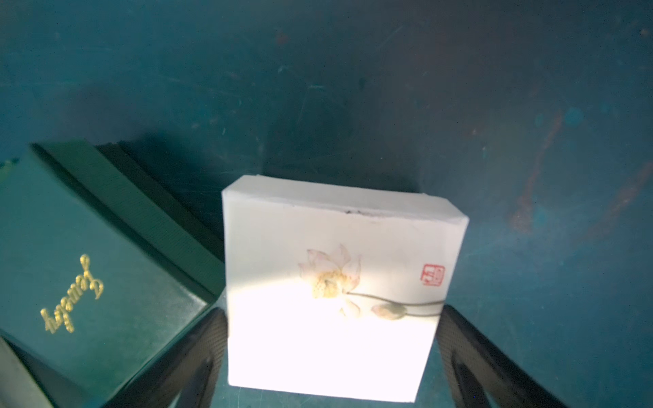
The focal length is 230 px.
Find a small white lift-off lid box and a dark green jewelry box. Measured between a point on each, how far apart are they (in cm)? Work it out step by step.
Small white lift-off lid box: at (323, 245), depth ≈ 8.1 cm
Dark green jewelry box: at (112, 267), depth ≈ 9.0 cm
Offset across the image ≈ 8.4 cm
Depth offset = 9.0 − 8.1 = 0.9 cm
Straight-line distance = √(offset across the image² + depth offset²) = √(8.4² + 0.9²) = 8.4 cm
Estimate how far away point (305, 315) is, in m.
0.089
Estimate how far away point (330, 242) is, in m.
0.080
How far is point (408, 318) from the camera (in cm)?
8.9
